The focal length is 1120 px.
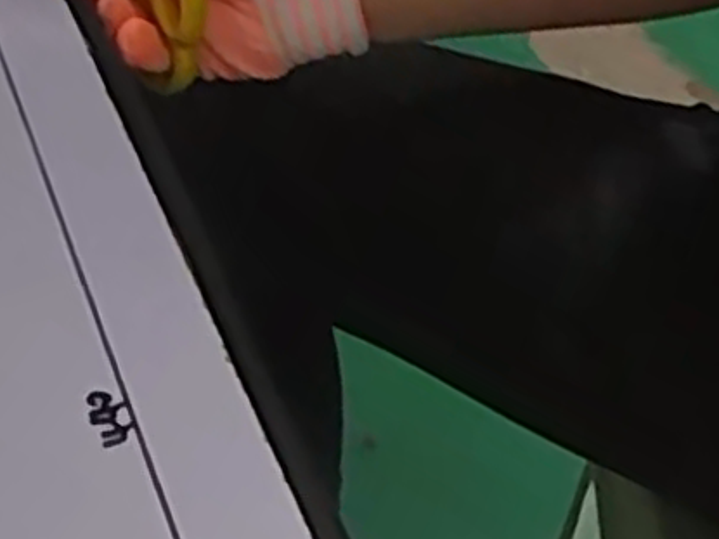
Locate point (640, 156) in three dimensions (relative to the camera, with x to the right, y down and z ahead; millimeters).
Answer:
(121, -49, 481)

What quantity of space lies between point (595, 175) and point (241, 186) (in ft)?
0.499

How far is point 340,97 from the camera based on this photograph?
0.482 m

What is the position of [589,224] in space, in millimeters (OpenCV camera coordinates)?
(98, -19, 475)

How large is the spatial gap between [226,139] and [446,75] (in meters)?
0.118

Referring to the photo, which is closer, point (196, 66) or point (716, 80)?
point (196, 66)

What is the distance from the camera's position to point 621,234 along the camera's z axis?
0.472 meters

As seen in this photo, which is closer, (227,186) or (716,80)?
(227,186)

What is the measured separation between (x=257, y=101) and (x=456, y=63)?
10.3 centimetres

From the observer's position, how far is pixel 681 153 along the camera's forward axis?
47.9 cm

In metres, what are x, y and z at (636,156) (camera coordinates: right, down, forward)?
(0.120, -0.049, 0.481)

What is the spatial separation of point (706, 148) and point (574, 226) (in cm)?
6.7

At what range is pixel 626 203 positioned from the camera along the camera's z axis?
0.475m

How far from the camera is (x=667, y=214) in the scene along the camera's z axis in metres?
0.471

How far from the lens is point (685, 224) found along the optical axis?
0.470 m

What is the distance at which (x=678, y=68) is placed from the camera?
1378 mm

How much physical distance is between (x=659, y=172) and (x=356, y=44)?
145 mm

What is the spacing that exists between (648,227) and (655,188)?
0.70 inches

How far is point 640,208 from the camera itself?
47.3cm

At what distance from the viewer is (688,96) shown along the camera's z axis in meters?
1.381
